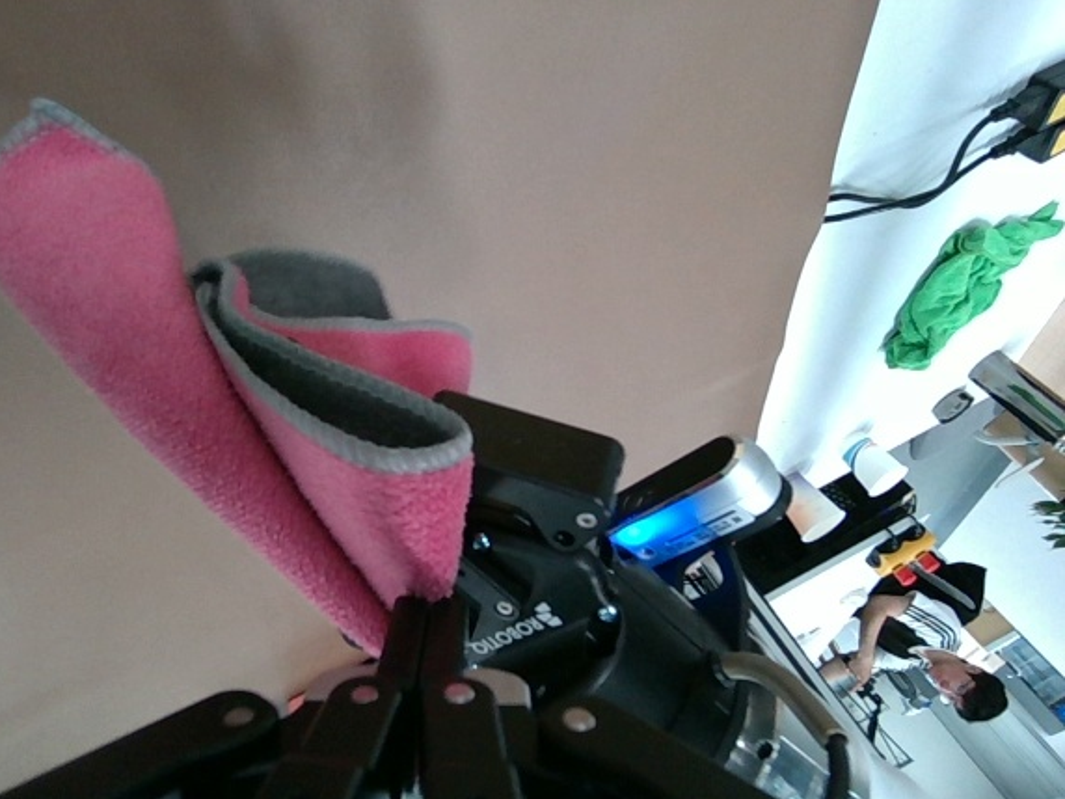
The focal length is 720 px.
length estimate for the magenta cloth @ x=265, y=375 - 131mm
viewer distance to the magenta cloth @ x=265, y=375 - 165mm
